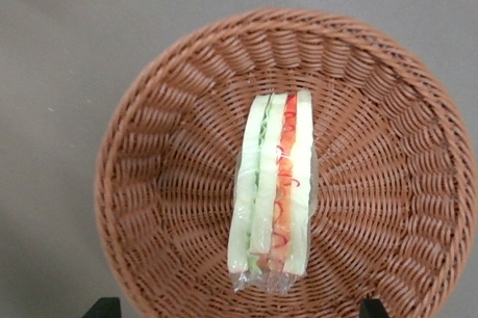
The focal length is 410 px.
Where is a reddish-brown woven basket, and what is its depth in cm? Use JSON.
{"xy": [394, 219], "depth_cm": 34.9}
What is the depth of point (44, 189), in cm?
36.8
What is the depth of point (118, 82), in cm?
35.2
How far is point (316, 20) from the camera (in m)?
0.286
